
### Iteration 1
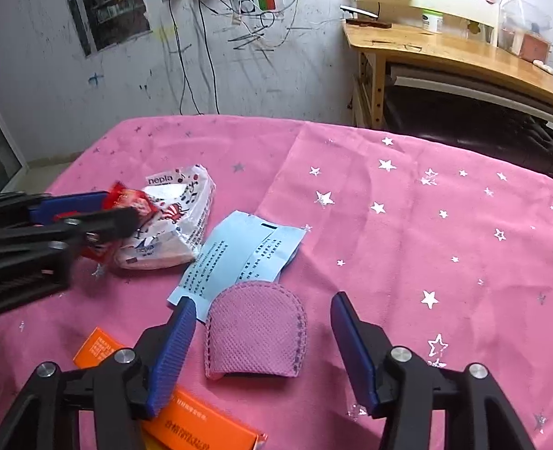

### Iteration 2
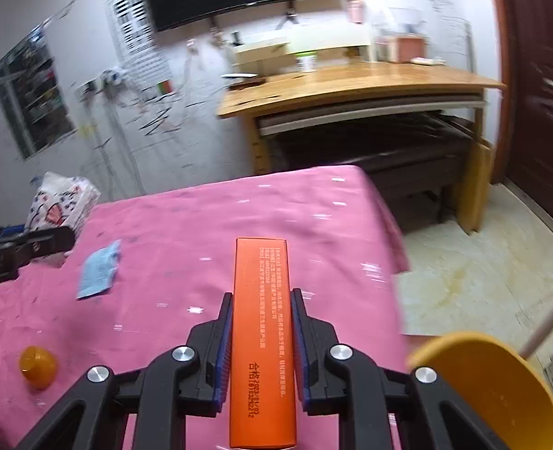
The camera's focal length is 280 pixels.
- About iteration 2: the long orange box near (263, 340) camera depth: 98 mm
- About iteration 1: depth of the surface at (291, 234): 161 mm
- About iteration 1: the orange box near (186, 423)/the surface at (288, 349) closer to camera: the orange box near (186, 423)
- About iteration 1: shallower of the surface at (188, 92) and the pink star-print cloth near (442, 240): the pink star-print cloth near (442, 240)
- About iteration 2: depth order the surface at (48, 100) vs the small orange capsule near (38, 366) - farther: the surface at (48, 100)
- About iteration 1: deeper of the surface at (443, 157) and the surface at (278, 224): the surface at (443, 157)
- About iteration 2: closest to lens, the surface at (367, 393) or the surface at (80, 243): the surface at (367, 393)
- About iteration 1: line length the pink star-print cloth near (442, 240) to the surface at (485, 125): 987 mm
